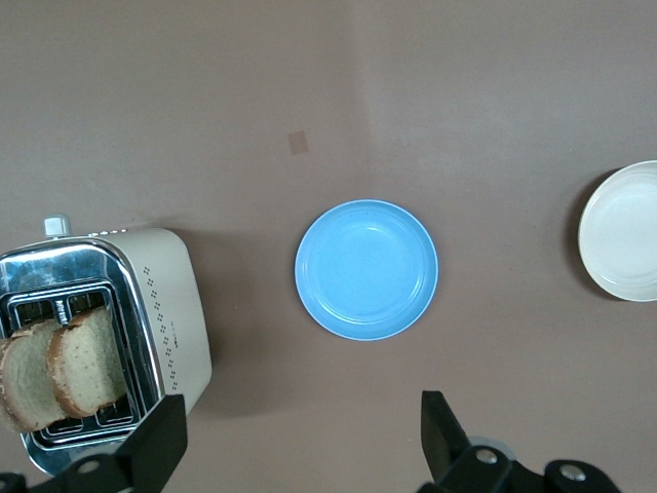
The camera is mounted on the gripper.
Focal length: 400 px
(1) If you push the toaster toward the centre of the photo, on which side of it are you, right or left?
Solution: left
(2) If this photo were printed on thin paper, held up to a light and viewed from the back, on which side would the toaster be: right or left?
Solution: right
